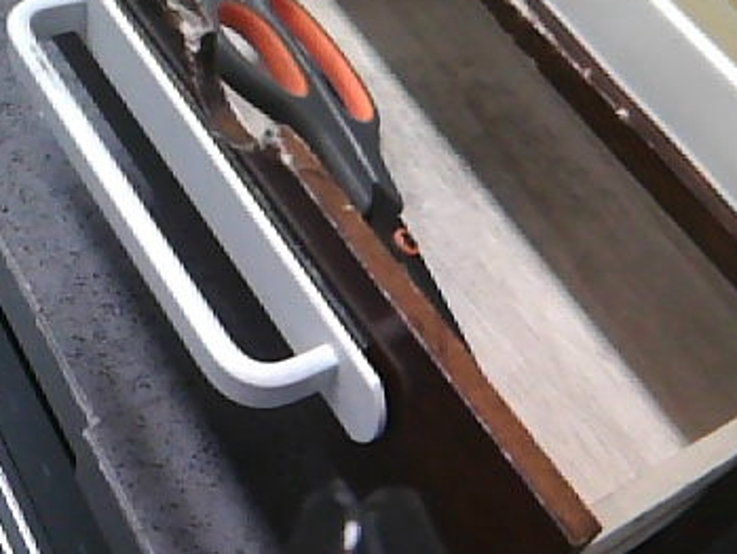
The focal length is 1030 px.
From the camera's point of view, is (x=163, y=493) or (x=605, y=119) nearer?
(x=605, y=119)

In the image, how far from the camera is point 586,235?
382mm

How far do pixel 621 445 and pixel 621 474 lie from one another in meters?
0.01

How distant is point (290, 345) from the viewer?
0.970 feet

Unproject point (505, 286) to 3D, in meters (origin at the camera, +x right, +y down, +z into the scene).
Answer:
(0.048, 0.003, 0.362)

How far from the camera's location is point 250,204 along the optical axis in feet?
0.95

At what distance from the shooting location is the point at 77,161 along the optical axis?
30.2 centimetres

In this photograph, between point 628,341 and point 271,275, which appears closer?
point 271,275

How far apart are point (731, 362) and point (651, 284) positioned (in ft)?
0.14

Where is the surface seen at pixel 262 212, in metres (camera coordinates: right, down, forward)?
(-0.029, -0.018, 0.288)

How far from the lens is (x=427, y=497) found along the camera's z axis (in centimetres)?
26.8

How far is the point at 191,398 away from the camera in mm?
446

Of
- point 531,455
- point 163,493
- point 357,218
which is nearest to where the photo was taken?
point 531,455

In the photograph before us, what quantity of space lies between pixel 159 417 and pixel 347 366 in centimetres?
19.0

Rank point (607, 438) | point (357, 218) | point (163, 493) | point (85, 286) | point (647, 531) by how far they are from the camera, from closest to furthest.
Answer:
1. point (357, 218)
2. point (647, 531)
3. point (607, 438)
4. point (163, 493)
5. point (85, 286)

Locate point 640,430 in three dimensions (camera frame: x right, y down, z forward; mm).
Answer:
(89, 50, 337)

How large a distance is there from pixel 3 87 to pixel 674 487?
40.3cm

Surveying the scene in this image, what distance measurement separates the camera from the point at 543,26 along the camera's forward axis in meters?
0.32

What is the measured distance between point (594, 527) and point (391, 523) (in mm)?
137

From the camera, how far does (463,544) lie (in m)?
0.26

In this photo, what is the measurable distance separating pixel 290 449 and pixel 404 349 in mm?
201

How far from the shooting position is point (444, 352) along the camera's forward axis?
248mm

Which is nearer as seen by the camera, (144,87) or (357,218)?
(357,218)
